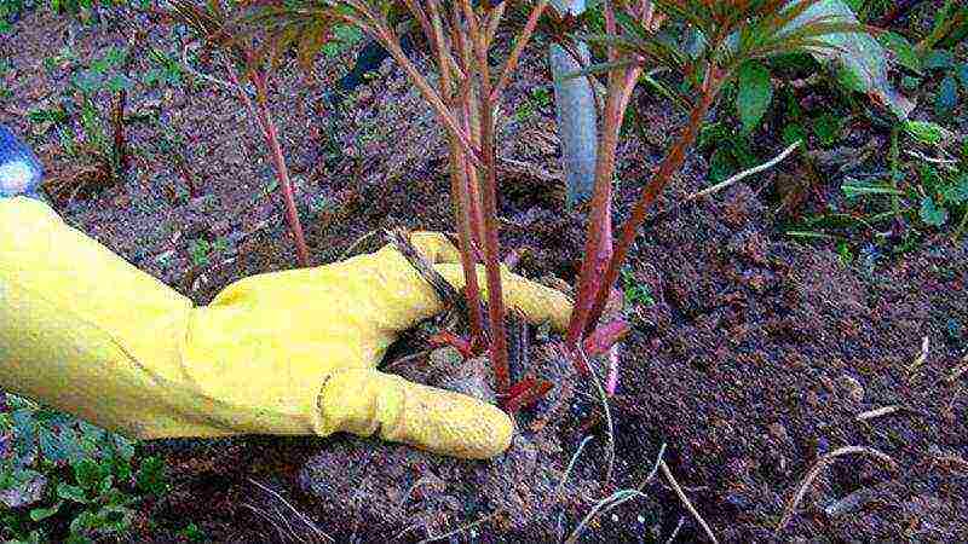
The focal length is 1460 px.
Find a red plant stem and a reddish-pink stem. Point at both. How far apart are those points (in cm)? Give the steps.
Red plant stem: at (599, 215), depth: about 58.5 cm
Reddish-pink stem: at (650, 196), depth: about 54.9 cm
Offset across the image: about 1.7 cm
Depth offset = 58.5 - 54.9 = 3.6 cm
Total distance = sqrt(offset across the image^2 + depth offset^2) = sqrt(1.7^2 + 3.6^2) = 4.0 cm
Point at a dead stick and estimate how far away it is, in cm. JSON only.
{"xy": [817, 472], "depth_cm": 58.0}
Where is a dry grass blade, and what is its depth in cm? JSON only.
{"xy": [606, 415], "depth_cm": 60.7}
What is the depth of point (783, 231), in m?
0.71
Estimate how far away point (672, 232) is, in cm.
69.9
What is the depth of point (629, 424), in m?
0.61
